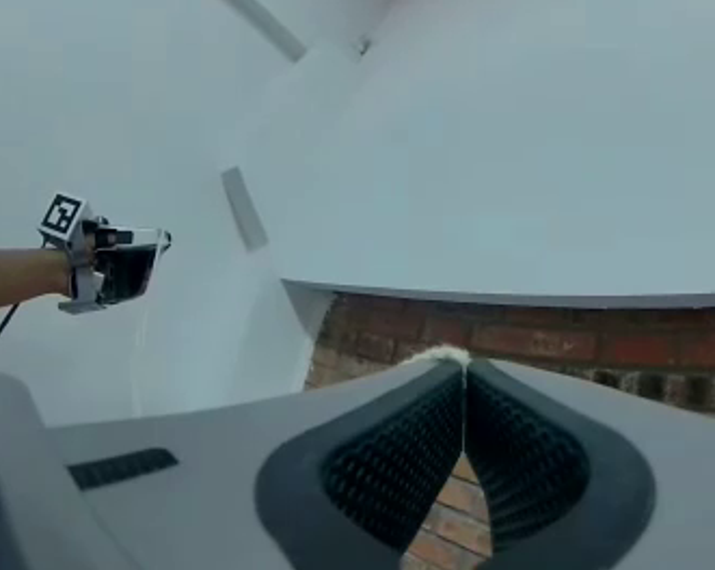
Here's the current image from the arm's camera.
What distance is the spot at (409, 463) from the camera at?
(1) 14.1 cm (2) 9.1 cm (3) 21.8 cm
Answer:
(2) 9.1 cm
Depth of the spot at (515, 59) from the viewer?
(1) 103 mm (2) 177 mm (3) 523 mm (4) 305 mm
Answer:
(3) 523 mm
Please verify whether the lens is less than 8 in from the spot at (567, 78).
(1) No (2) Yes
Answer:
(1) No
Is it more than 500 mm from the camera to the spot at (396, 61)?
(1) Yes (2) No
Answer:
(1) Yes
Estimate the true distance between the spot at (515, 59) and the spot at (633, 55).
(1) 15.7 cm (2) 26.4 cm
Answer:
(2) 26.4 cm
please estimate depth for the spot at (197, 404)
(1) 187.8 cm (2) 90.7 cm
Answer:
(2) 90.7 cm
